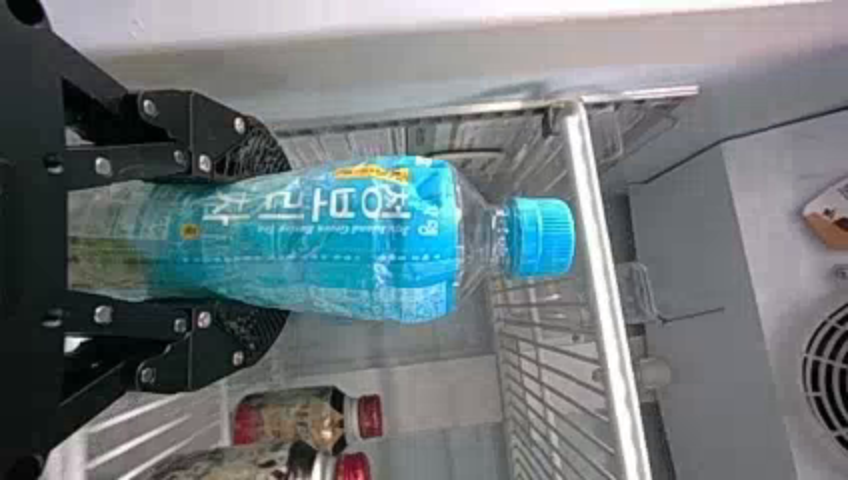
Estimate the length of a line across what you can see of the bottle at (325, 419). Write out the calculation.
Physical size ≈ 12.6 cm
Endpoints: (237, 412), (380, 424)
Apparent size = √((380 − 237)² + (424 − 412)²) = 144 px
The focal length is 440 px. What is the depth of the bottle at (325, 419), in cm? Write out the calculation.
Depth = focal length × physical size ÷ apparent size = 440 × 12.6 ÷ 144 = 38.5 cm
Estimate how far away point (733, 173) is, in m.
0.398
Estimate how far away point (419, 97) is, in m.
0.261
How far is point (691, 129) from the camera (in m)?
0.365
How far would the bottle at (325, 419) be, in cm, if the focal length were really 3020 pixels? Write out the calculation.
Depth = focal length × physical size ÷ apparent size = 3020 × 12.6 ÷ 144 = 264.2 cm
